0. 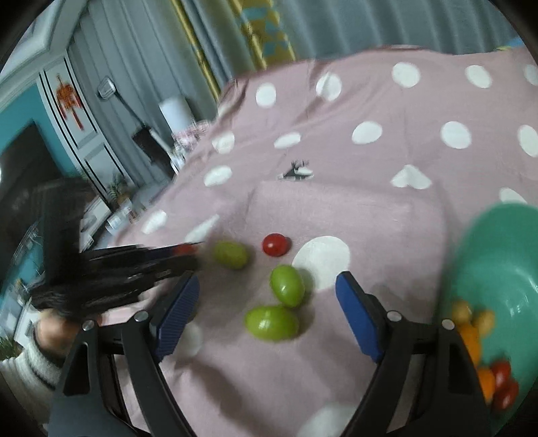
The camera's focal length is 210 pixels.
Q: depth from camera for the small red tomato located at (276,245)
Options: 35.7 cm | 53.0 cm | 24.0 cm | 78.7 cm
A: 24.0 cm
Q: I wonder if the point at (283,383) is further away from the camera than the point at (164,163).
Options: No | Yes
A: No
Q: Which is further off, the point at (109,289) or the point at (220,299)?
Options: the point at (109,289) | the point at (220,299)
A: the point at (220,299)
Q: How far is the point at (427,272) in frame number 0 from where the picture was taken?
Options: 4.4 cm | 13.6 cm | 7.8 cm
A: 13.6 cm
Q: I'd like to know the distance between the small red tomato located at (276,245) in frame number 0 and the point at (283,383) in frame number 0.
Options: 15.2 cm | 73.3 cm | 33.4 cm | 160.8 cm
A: 15.2 cm
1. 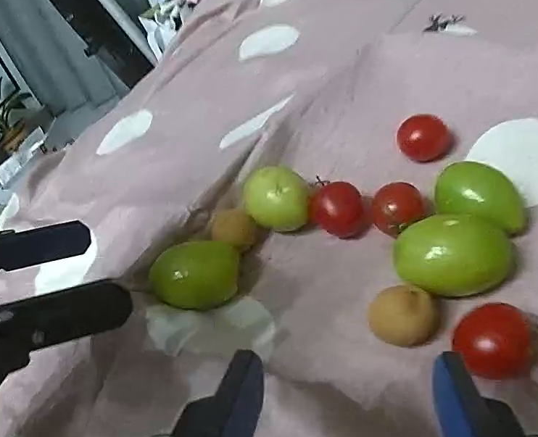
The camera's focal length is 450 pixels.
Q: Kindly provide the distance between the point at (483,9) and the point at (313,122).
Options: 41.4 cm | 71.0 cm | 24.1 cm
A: 24.1 cm
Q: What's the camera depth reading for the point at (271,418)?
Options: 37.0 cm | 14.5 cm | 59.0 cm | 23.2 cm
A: 14.5 cm
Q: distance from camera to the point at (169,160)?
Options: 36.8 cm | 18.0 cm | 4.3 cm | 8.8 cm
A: 36.8 cm
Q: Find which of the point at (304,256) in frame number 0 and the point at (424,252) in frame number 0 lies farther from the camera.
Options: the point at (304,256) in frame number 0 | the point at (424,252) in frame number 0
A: the point at (304,256) in frame number 0
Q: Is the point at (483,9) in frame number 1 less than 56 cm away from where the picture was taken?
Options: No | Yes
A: Yes
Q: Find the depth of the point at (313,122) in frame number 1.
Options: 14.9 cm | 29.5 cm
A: 29.5 cm
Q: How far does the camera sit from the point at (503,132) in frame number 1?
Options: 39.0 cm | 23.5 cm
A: 23.5 cm
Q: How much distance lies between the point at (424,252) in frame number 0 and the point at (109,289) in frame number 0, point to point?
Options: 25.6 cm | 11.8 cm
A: 25.6 cm
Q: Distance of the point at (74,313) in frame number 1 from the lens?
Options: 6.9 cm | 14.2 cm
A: 14.2 cm
